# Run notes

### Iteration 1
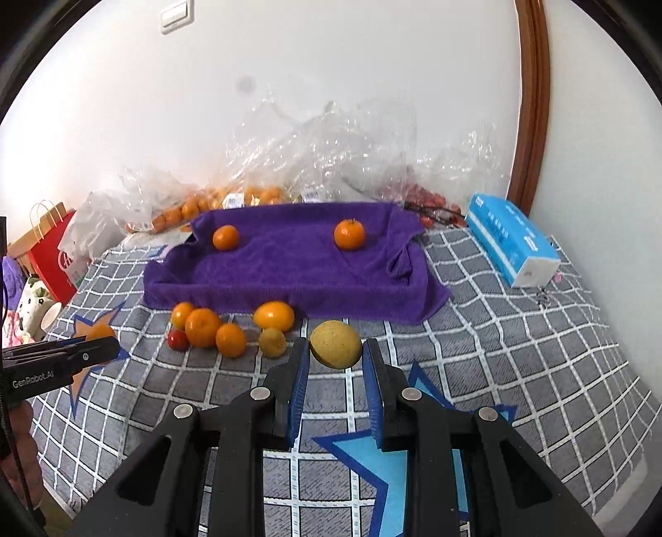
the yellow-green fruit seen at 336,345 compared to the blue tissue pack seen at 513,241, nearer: the yellow-green fruit
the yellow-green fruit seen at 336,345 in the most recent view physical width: 1.0 inches

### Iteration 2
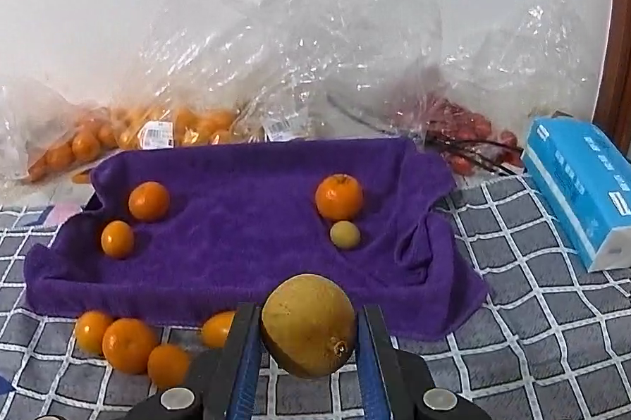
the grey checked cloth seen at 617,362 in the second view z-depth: 9.5 inches
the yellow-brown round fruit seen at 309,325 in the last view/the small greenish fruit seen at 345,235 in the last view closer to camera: the yellow-brown round fruit
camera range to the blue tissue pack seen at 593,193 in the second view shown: 12.0 inches
